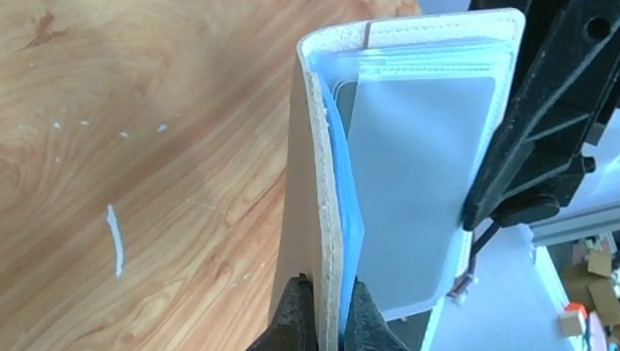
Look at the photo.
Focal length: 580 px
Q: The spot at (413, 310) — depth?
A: Approximately 21.9 centimeters.
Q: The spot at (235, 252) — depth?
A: Approximately 32.9 centimeters.
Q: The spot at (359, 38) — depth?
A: Approximately 14.0 centimeters.
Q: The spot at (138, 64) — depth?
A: Approximately 31.2 centimeters.
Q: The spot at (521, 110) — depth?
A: Approximately 19.8 centimeters.
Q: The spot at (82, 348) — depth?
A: Approximately 23.9 centimeters.
